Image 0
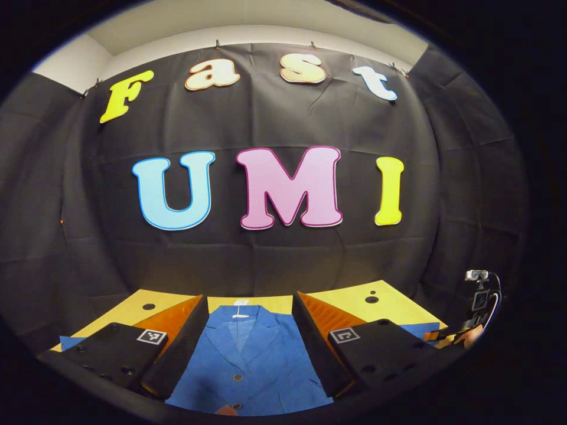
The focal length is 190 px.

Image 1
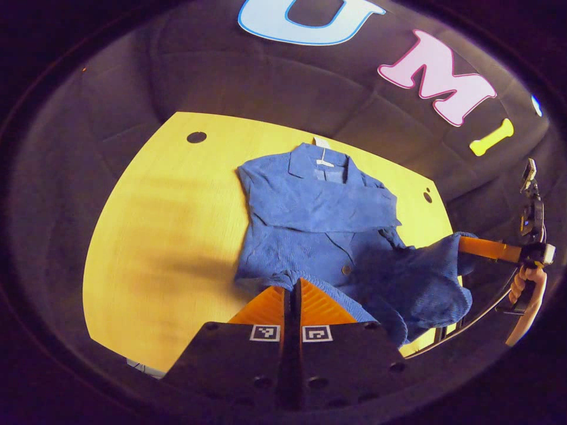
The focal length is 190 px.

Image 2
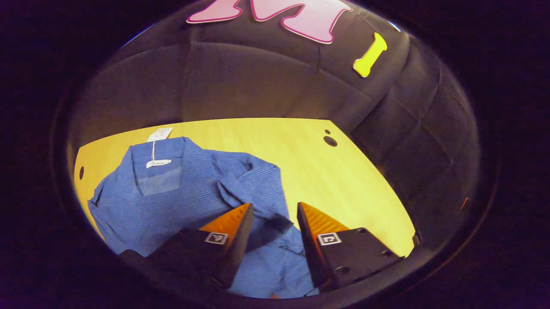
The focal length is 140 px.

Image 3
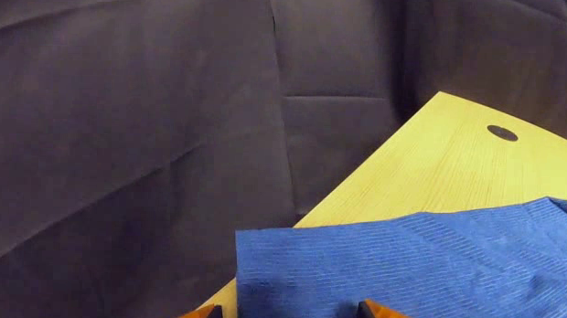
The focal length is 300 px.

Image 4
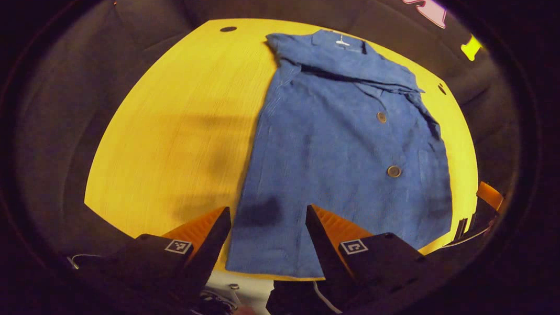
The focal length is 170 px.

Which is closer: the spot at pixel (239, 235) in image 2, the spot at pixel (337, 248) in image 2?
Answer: the spot at pixel (337, 248) in image 2
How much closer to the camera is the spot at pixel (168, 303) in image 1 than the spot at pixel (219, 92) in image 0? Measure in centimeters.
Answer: 31.3 cm
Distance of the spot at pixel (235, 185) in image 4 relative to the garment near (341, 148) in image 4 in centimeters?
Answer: 15.5 cm
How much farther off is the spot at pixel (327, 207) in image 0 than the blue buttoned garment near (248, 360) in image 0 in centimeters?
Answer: 30.0 cm
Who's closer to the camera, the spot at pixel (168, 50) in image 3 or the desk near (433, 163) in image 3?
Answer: the desk near (433, 163) in image 3
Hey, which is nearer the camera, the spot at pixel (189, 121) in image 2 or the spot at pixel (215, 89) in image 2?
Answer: the spot at pixel (215, 89) in image 2
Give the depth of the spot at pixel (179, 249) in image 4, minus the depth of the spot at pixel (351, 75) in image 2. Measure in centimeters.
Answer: -23.5 cm
